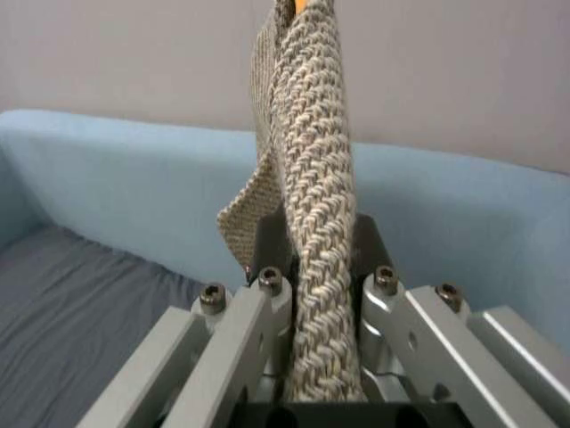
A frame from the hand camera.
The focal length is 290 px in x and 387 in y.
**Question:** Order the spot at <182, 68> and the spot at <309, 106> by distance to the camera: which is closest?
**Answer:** the spot at <309, 106>

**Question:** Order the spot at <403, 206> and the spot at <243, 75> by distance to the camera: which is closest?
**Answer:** the spot at <403, 206>

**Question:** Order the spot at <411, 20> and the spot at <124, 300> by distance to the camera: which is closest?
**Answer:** the spot at <411, 20>

